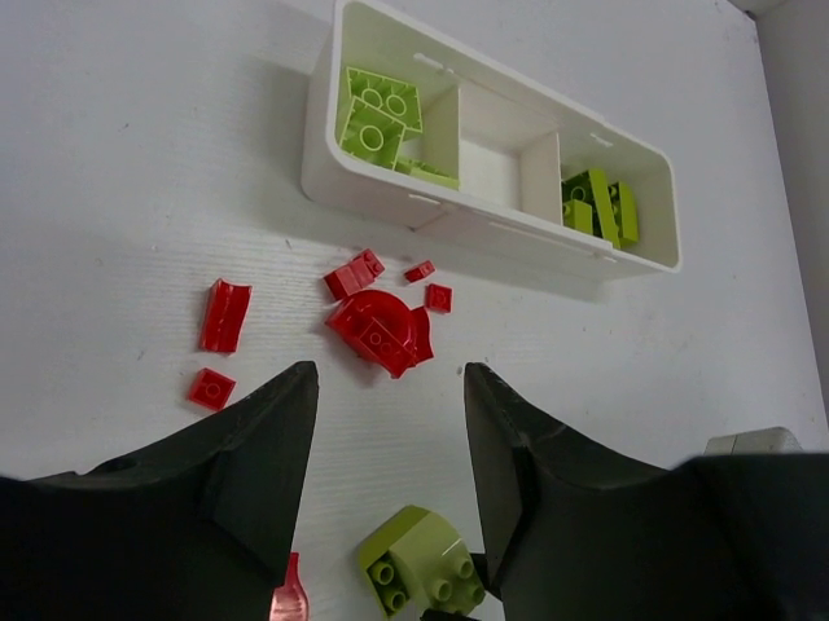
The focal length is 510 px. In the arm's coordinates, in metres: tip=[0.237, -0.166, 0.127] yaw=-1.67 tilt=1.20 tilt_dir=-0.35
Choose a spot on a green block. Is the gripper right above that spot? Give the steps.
Green block: pixel (372, 135)
Spot straight below the gripper: (271, 401)
Gap right in the picture ~ 0.029 m
Gap up in the picture ~ 0.133 m
Picture right, in the arm's axes = (cos(yaw), sin(yaw)) = (cos(-1.67), sin(-1.67)) = (-0.099, -0.995)
Picture up, in the arm's axes = (-sin(yaw), cos(yaw)) = (0.995, -0.099)
Move = gap right * picture right + gap up * picture up = 0.029 * (-0.099, -0.995) + 0.133 * (0.995, -0.099) = (0.129, -0.042) m
Target = tip + move = (0.237, -0.166) + (0.129, -0.042) = (0.366, -0.208) m
Length of the move = sqrt(0.129**2 + (-0.042)**2) = 0.136 m
Lined up (within 0.02 m)? 0.136 >= 0.02, so no
